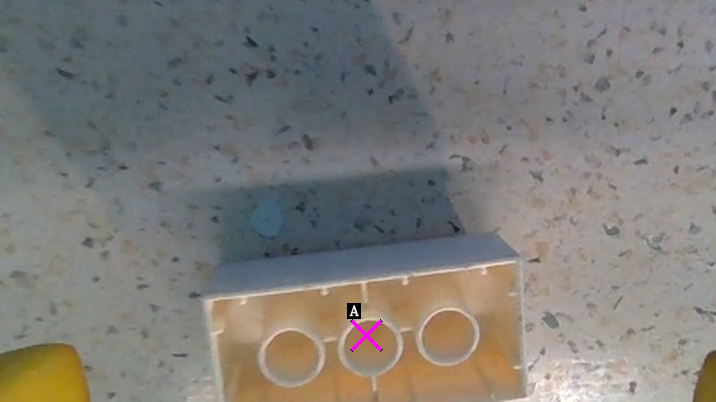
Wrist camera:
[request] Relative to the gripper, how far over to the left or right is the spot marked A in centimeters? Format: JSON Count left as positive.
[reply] {"left_cm": 0.4}
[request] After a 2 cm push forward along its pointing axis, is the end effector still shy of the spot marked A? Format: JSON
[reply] {"result": true}
